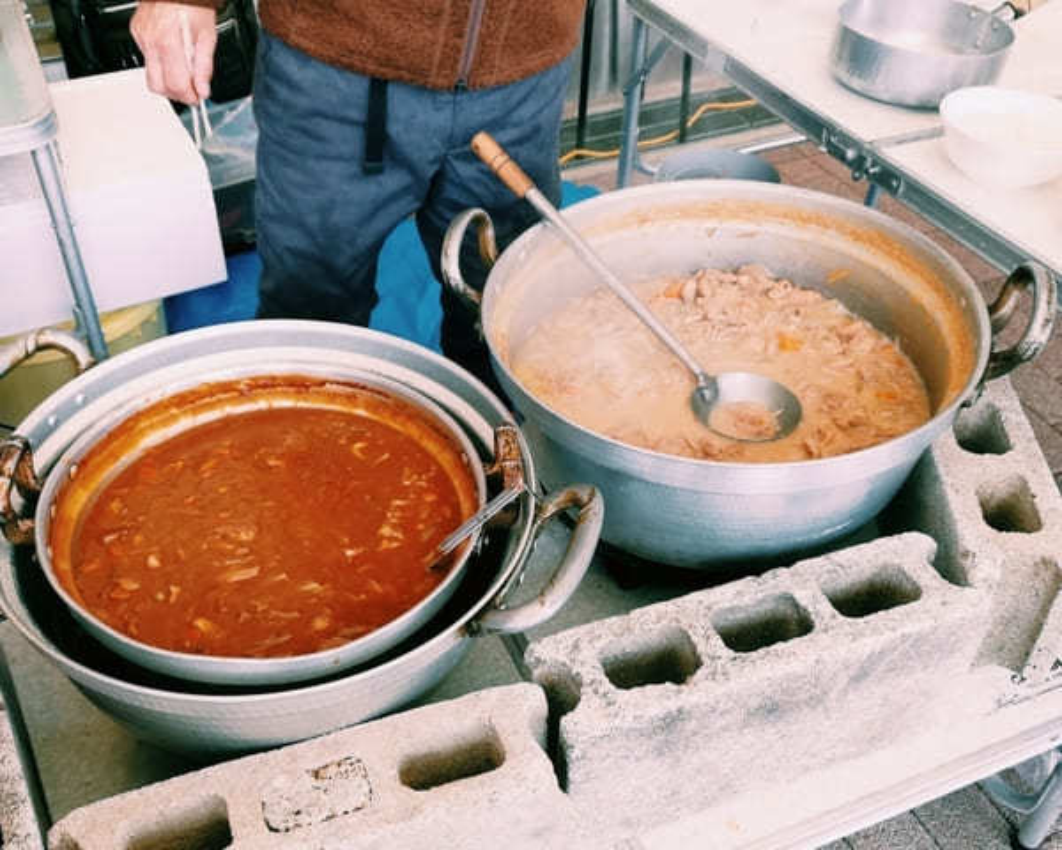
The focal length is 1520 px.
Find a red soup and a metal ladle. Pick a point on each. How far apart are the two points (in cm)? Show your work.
Red soup: at (264, 521), depth ~ 133.3 cm
Metal ladle: at (703, 381), depth ~ 154.0 cm
Gap in the image plane ~ 42.9 cm
Depth gap = 154.0 - 133.3 = 20.7 cm
Straight-line distance = sqrt(gap in the image plane**2 + depth gap**2) = sqrt(42.9**2 + 20.7**2) = 47.6 cm
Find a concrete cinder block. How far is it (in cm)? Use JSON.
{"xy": [753, 679], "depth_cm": 126.2}
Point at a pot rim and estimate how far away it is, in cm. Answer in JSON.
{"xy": [737, 470], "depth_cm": 127.3}
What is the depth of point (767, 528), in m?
1.349
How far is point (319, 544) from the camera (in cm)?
131.9
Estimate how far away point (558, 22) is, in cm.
182.1
